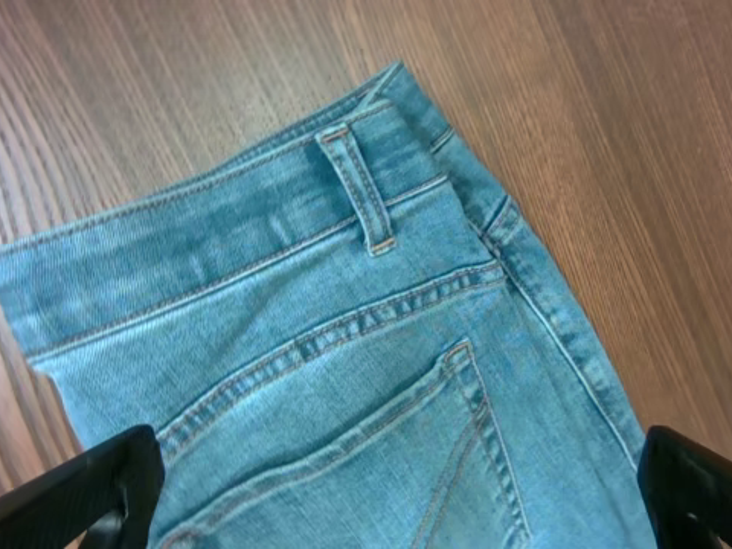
The spot at pixel (208, 55) is farther from the camera than the spot at pixel (714, 482) by 15.4 cm.
The spot at pixel (478, 487) appears at a camera distance of 24.3 cm.
The distance of the spot at pixel (427, 246) from the spot at pixel (478, 487) is about 12.5 cm.
From the spot at pixel (548, 186) to the spot at pixel (165, 324) it is 19.1 cm.
When the spot at pixel (427, 246) and the spot at pixel (664, 250) are compared by camera distance, the farther is the spot at pixel (664, 250).
